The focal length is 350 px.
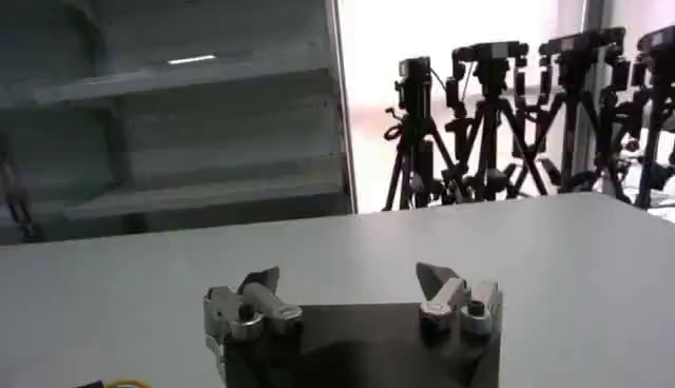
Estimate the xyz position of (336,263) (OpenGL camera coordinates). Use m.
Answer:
(-0.006, -0.077, -0.430)

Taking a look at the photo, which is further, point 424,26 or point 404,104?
point 424,26

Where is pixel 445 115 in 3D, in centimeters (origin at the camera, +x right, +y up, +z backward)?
(41.5, 34.1, -139.4)

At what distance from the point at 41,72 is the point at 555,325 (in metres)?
1.569

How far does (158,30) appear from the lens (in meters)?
1.311

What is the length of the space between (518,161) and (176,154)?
1.347m

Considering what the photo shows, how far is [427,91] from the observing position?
99.9cm

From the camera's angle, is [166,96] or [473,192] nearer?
[473,192]

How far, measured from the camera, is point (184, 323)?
34.5 centimetres

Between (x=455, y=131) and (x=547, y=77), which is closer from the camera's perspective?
(x=455, y=131)

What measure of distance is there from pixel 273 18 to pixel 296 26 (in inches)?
3.58

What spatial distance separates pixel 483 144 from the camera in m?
1.153

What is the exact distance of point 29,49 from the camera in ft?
3.707

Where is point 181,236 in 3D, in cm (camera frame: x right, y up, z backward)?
(-26.6, -6.0, -58.0)

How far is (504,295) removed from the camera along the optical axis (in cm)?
33.1

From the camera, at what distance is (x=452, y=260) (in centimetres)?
40.5

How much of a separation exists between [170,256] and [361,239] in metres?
0.279

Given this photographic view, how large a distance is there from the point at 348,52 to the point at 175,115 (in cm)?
72.2

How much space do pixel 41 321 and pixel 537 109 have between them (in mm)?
1437

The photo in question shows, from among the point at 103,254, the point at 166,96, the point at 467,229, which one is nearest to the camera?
the point at 467,229

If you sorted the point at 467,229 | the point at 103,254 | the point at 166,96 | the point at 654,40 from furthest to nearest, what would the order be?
the point at 166,96
the point at 654,40
the point at 103,254
the point at 467,229

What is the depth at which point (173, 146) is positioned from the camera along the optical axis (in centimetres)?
140.1

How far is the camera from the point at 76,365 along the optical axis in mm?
303
